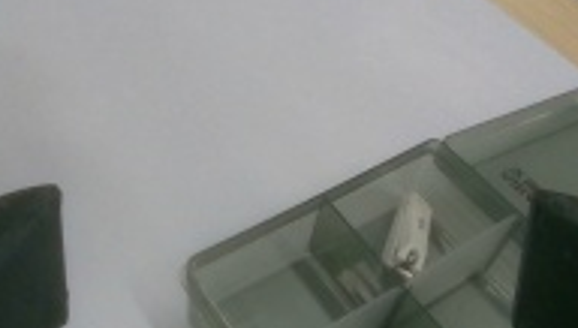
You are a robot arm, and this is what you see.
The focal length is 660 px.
nearer the camera, the spot at column 564, row 40 or the spot at column 164, row 305: the spot at column 164, row 305
nearer the camera, the spot at column 115, row 145 or the spot at column 392, row 305: the spot at column 392, row 305
nearer the camera, the spot at column 450, row 4 or the spot at column 209, row 287: the spot at column 209, row 287
camera depth of the spot at column 130, row 236: 28 centimetres
spatial distance the spot at column 450, row 4 to the spot at column 164, row 305: 28 centimetres
est. distance the spot at column 392, row 305 to the spot at column 130, row 236: 12 centimetres
